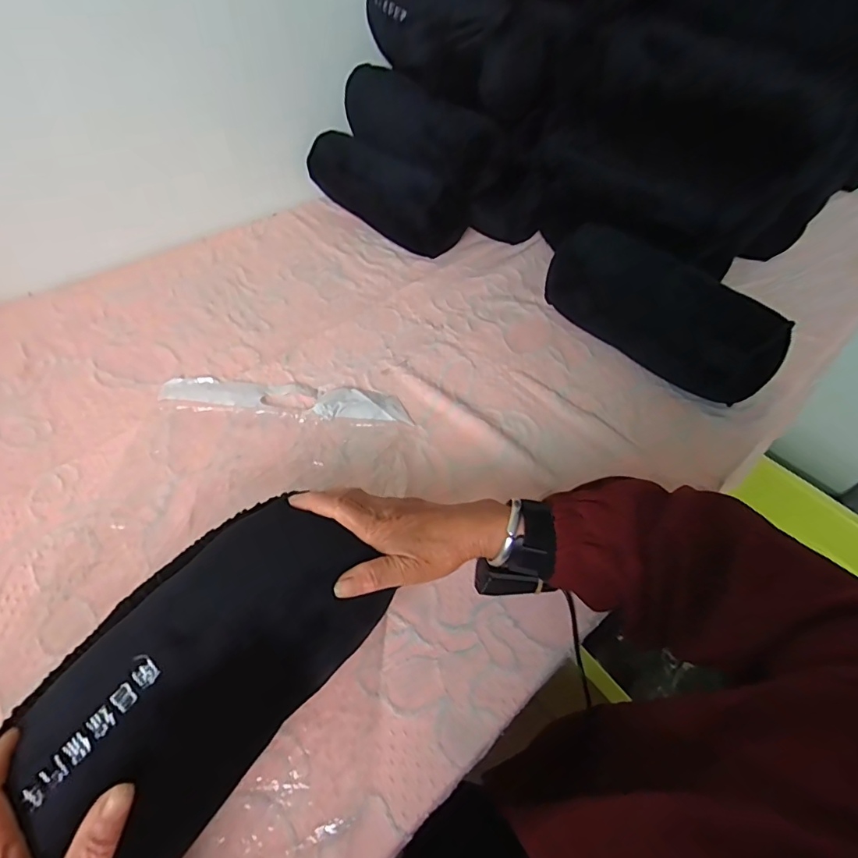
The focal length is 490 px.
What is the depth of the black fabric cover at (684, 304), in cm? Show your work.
Edges: (554, 252), (776, 373)
True span ≈ 32.4 cm
Span in the image = sqrt((776 - 554)^2 + (373 - 252)^2) = 253 px
Distance = focal length * true span / span in the image = 490 * 32.4 / 253 = 62.8 cm
